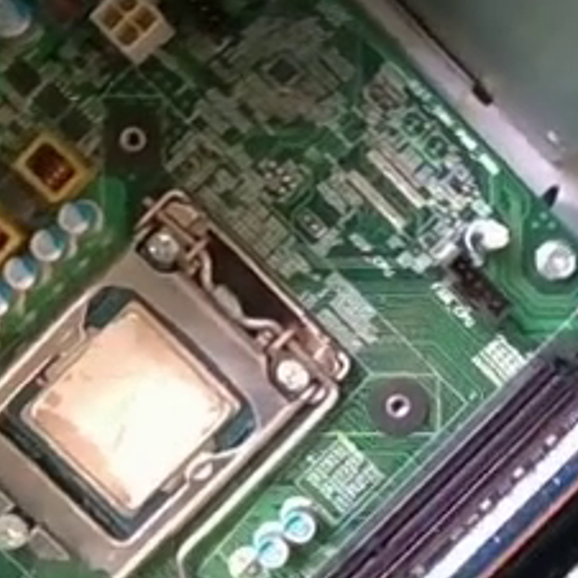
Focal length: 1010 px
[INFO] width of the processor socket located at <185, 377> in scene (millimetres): 67
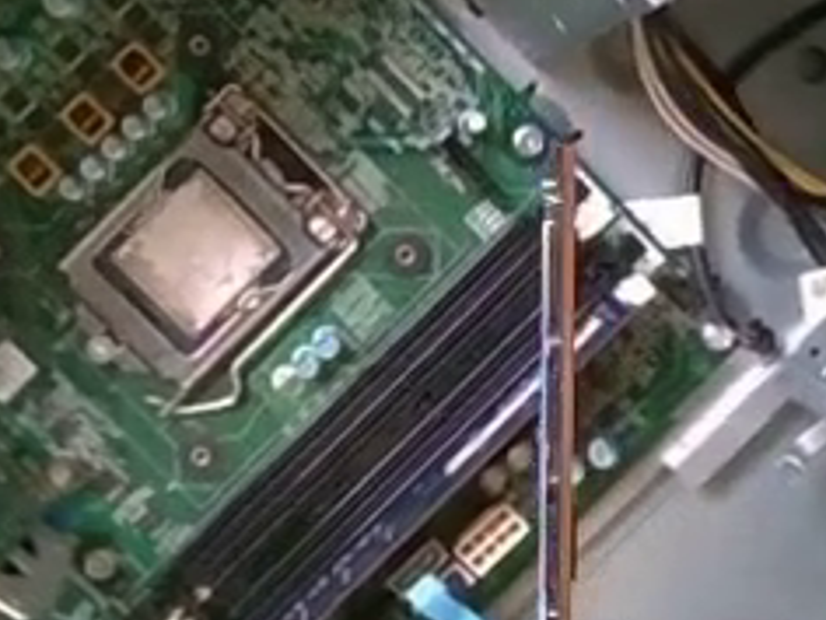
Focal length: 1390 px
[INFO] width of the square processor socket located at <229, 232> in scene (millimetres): 67
